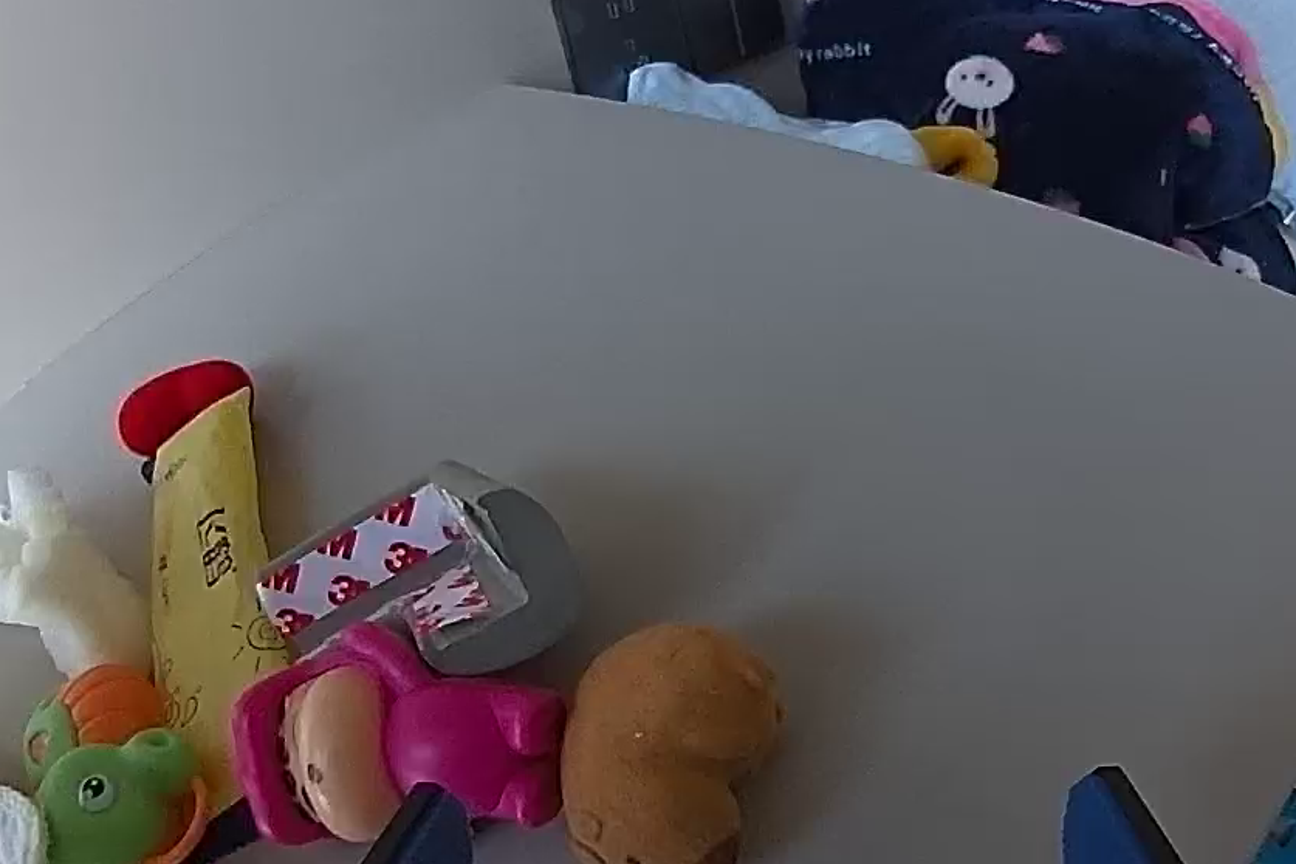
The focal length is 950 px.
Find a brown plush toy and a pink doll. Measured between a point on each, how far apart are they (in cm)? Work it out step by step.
Brown plush toy: pixel (672, 709), depth ≈ 15.3 cm
Pink doll: pixel (355, 723), depth ≈ 15.1 cm
Gap in the image plane ≈ 5.6 cm
Depth gap = 15.3 − 15.1 = 0.2 cm
Total distance = √(gap in the image plane² + depth gap²) = √(5.6² + 0.2²) = 5.6 cm
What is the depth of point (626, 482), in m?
0.233
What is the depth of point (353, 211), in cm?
38.9
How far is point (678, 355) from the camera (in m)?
0.266
